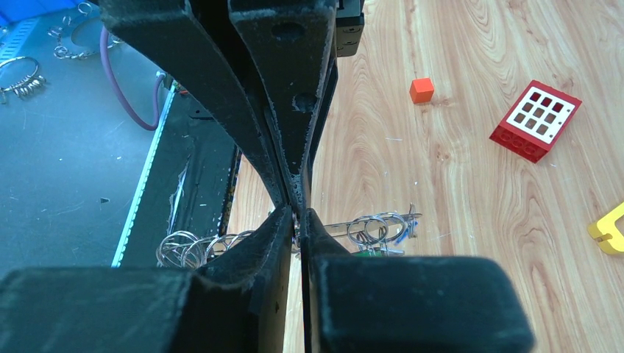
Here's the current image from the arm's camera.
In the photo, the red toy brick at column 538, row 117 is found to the right of the gripper.
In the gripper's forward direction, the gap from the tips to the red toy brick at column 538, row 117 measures 0.228 metres.
